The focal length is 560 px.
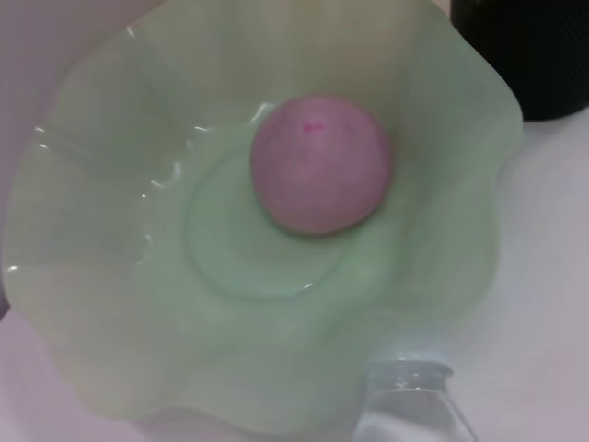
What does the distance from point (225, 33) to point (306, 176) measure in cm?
10.0

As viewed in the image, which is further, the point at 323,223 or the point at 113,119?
the point at 113,119

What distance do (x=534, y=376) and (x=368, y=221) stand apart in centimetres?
9.4

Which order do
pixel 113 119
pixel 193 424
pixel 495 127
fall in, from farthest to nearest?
pixel 113 119
pixel 193 424
pixel 495 127

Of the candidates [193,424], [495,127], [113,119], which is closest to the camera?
[495,127]

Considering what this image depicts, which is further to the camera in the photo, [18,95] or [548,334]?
[18,95]

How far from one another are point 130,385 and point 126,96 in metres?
0.14

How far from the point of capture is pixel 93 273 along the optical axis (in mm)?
262

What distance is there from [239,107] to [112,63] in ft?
0.22

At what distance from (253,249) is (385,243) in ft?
0.21

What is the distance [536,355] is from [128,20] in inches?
10.01

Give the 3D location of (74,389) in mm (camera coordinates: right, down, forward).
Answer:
(-82, 64, 217)

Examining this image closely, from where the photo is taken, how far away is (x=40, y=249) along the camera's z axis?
0.25 metres

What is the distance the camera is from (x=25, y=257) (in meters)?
0.25

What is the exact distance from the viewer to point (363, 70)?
0.28 meters

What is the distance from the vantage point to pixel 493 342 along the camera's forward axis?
232 millimetres

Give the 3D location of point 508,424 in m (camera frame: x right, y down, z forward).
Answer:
(0.085, 0.077, 0.218)

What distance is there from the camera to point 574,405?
0.21 m

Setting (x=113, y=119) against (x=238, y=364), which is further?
(x=113, y=119)

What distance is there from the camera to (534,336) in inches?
9.04

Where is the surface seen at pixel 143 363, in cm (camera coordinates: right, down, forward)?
(-6.1, 5.9, 23.6)

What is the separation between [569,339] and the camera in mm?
226

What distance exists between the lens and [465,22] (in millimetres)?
244
